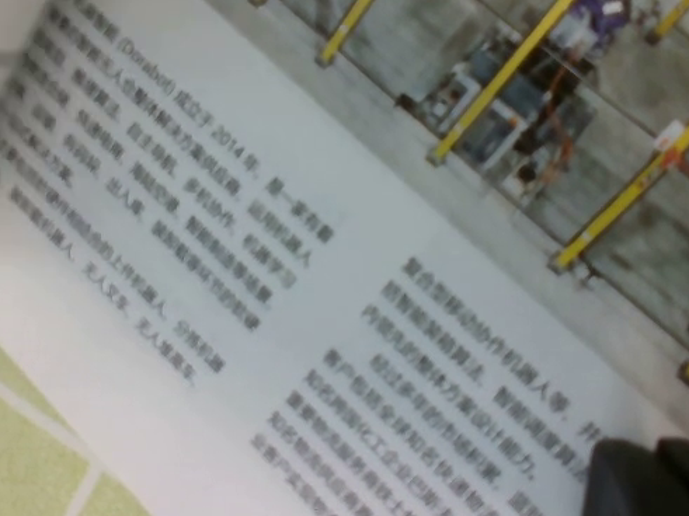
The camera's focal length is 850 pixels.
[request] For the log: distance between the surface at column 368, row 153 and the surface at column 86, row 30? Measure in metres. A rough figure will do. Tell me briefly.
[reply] Straight line: 0.06 meters.
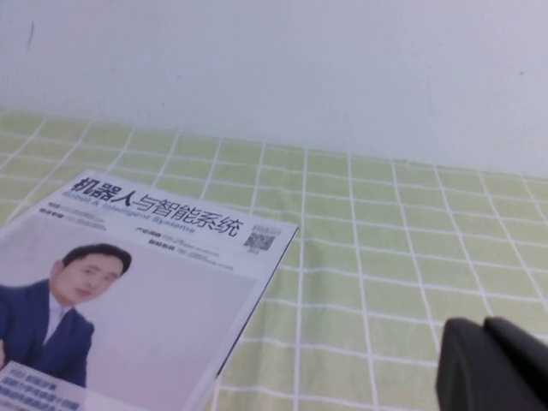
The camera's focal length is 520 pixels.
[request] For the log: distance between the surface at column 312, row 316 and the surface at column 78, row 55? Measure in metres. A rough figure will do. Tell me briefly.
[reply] Straight line: 0.39 meters.
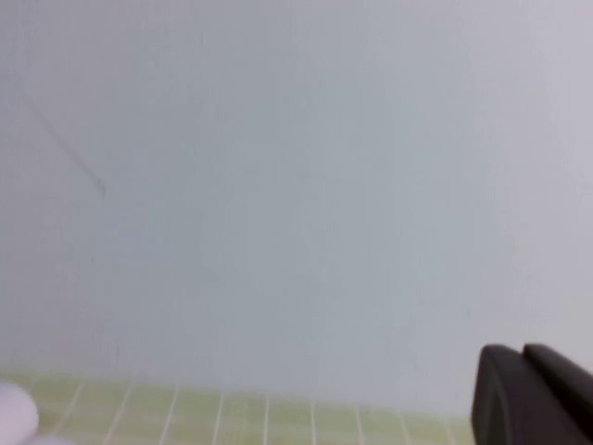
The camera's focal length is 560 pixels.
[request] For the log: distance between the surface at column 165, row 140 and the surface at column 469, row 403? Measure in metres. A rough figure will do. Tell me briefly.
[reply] Straight line: 0.44 meters.
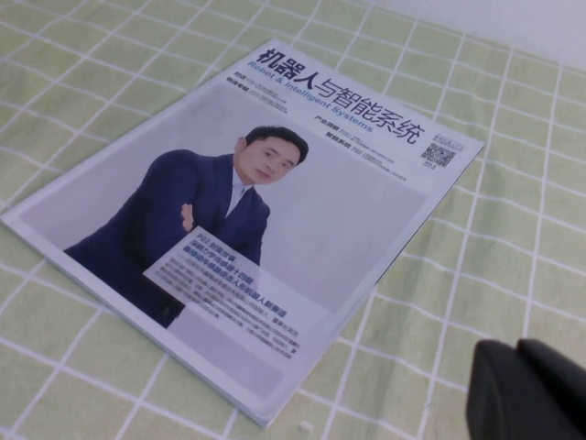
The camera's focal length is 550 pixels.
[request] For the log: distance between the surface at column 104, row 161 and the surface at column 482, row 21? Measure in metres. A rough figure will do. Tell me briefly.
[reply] Straight line: 0.39 meters.
